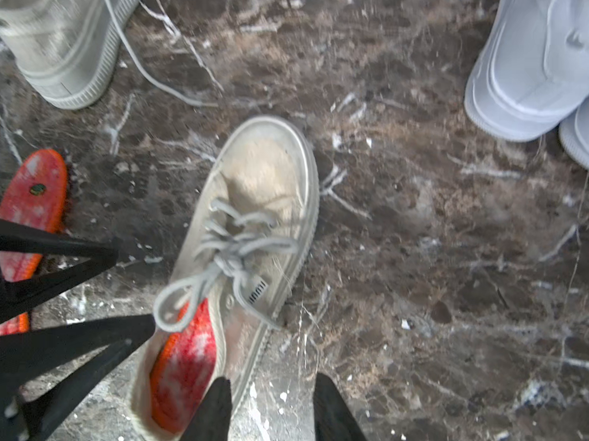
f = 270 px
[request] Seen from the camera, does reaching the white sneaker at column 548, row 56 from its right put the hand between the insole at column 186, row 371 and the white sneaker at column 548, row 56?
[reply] No.
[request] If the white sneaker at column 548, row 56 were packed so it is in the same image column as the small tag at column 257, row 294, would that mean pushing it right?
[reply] No.
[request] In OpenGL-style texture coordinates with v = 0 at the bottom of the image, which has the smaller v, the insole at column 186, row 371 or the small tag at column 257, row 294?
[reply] The insole.
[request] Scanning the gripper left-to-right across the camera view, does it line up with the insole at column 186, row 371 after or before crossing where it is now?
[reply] Before.
